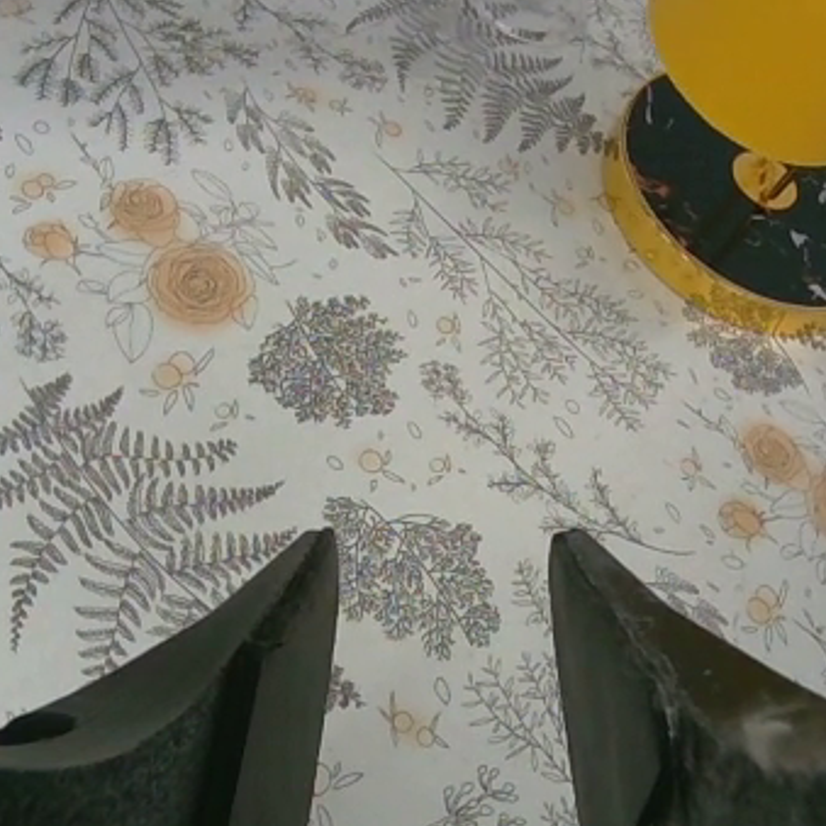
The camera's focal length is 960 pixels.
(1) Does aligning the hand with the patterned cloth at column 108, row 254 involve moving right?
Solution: no
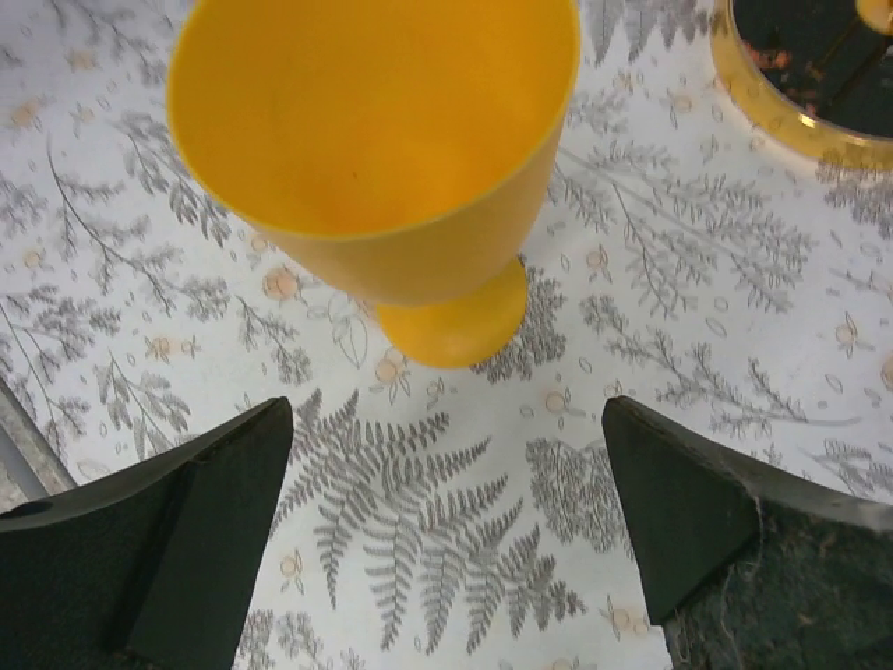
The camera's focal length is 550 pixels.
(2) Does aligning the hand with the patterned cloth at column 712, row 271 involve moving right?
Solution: yes
